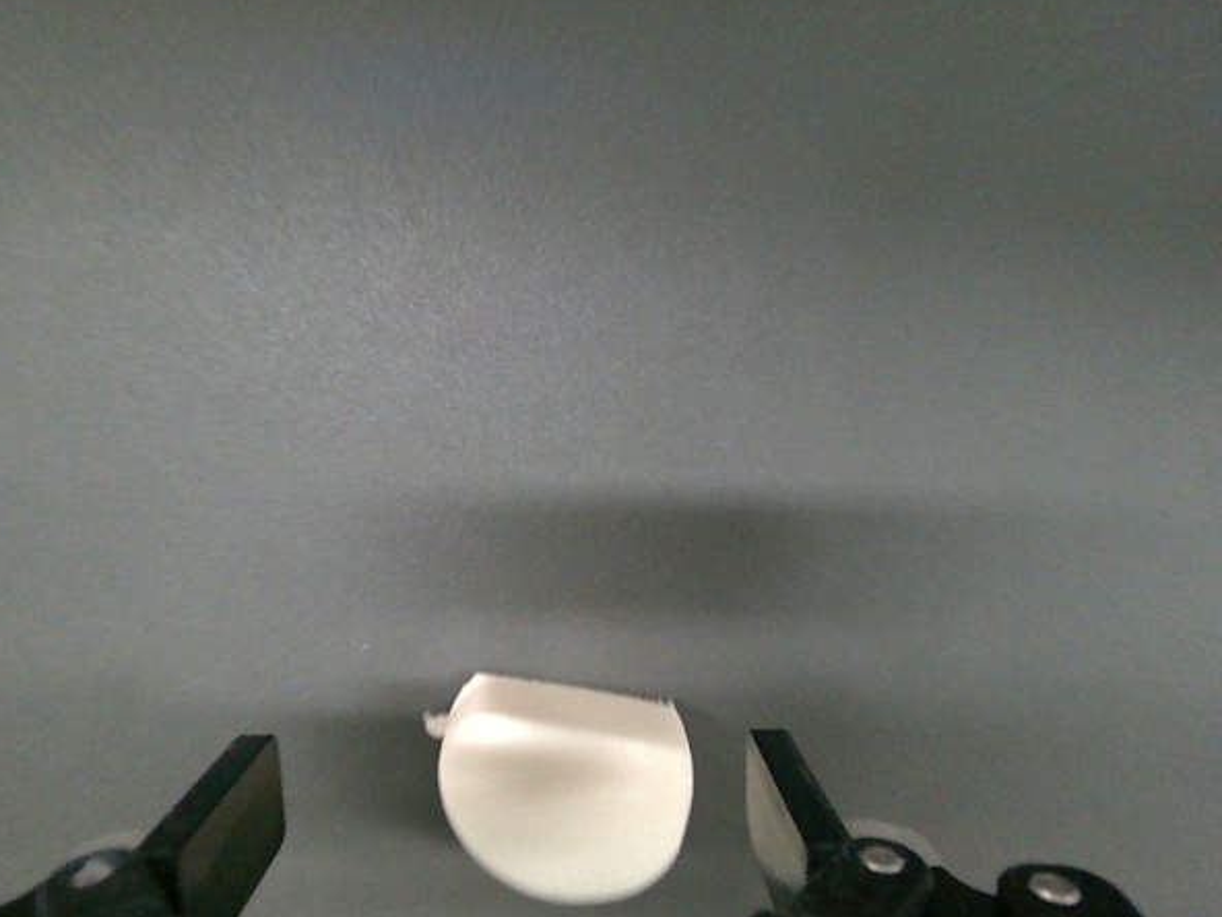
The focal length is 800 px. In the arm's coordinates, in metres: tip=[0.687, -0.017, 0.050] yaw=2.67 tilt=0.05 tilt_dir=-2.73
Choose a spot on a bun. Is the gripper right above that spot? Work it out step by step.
Bun: at (566, 785)
Going straight down, the gripper lands at: (521, 735)
Offset right in the image ≈ 0.010 m
Offset up in the image ≈ -0.012 m
Image right, in the arm's axes = (cos(yaw), sin(yaw)) = (cos(2.67), sin(2.67)) = (-0.891, 0.454)
Image up, in the arm's axes = (-sin(yaw), cos(yaw)) = (-0.454, -0.891)
Move = offset right · image right + offset up · image up = 0.010 · (-0.891, 0.454) + (-0.012) · (-0.454, -0.891) = (-0.003, 0.015) m
Target = tip + move = (0.687, -0.017) + (-0.003, 0.015) = (0.684, -0.002) m
Distance to move = √((-0.003)² + 0.015²) = 0.015 m
Lined up (within 0.02 m)? 0.015 < 0.02, so yes
